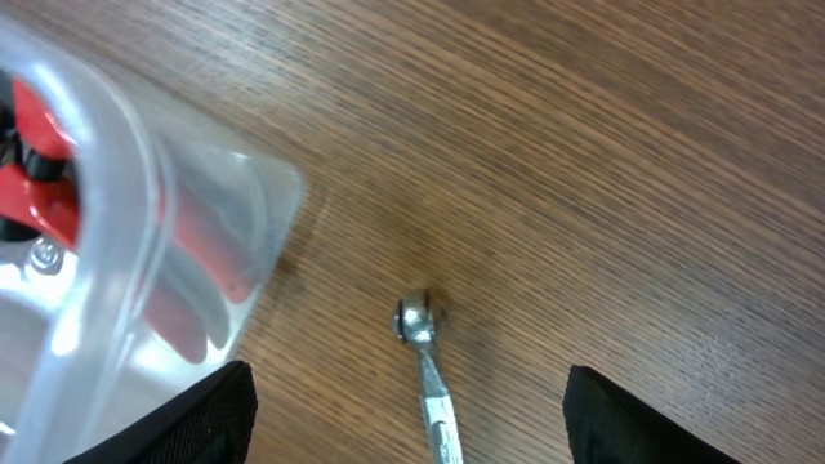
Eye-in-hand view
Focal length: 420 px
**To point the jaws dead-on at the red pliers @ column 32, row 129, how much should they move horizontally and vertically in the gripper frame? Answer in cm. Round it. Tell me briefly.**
Go 12 centimetres left and 5 centimetres up.

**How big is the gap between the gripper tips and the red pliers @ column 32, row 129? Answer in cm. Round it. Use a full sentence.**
The red pliers @ column 32, row 129 sits 14 centimetres from the gripper's fingertips.

